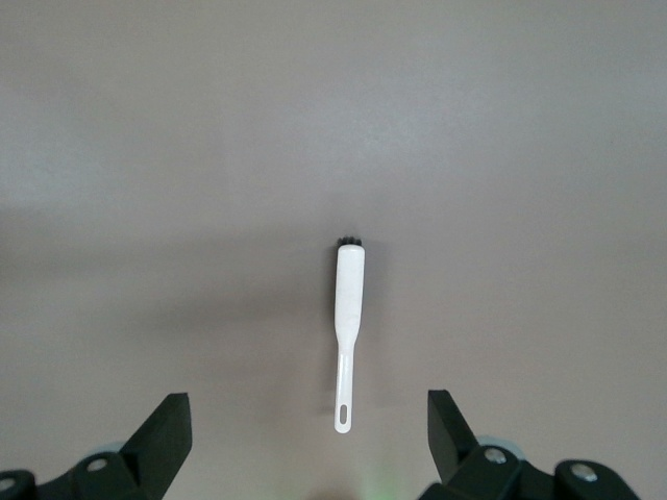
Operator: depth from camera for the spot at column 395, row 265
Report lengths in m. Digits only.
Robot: 0.63
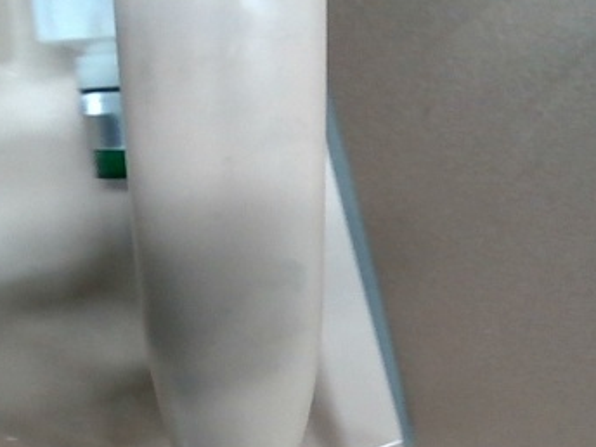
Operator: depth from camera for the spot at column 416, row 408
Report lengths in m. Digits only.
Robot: 0.20
